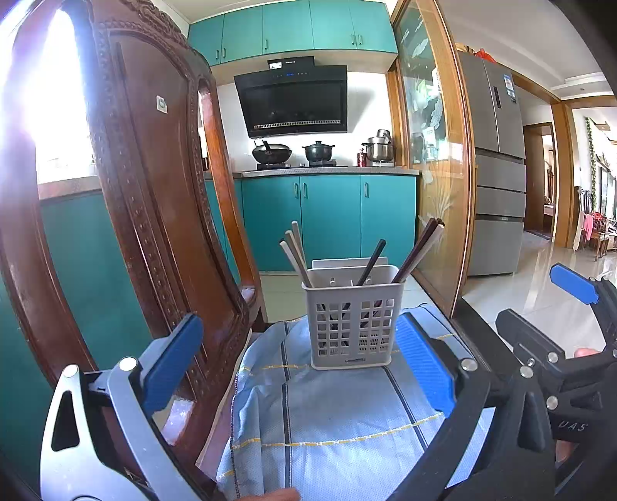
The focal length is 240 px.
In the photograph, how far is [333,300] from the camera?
0.320 meters

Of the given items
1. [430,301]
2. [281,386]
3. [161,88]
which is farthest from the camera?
[430,301]

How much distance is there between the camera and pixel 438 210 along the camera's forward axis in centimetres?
129.0

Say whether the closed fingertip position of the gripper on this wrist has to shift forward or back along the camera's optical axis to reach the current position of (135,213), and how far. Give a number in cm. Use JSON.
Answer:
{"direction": "forward", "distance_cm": 4.7}

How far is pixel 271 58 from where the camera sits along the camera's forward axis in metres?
1.501

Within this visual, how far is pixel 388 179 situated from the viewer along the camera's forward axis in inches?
61.47

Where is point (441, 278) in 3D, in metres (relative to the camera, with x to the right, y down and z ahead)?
(0.866, 0.182, 1.240)

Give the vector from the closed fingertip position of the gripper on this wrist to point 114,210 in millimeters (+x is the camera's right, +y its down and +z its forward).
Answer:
(-163, -69, 32)

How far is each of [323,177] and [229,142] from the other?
1102 mm

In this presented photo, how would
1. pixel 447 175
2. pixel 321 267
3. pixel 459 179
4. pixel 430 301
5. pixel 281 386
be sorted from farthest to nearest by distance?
pixel 430 301 > pixel 447 175 > pixel 459 179 > pixel 321 267 > pixel 281 386

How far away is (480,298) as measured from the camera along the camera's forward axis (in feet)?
4.135

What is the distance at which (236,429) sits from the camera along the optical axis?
230 mm

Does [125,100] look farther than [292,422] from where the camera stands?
No

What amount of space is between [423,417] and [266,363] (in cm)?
26.8

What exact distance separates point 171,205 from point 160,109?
129mm

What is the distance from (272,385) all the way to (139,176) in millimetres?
335

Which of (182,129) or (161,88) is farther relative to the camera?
(182,129)

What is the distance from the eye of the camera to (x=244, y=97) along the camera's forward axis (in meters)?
1.693

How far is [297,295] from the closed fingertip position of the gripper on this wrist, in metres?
1.445

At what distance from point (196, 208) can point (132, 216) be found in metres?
0.129

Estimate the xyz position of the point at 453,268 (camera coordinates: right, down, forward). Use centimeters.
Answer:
(84.8, 10.8, 109.8)

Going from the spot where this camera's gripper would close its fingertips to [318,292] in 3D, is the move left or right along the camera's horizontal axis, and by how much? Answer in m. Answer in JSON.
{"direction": "right", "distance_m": 0.027}

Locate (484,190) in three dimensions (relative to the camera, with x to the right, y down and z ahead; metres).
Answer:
(1.387, -0.433, 1.327)

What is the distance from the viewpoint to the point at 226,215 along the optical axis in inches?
16.73

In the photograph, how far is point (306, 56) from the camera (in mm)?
1510

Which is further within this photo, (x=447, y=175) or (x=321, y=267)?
(x=447, y=175)

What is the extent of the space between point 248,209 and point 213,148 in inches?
53.36
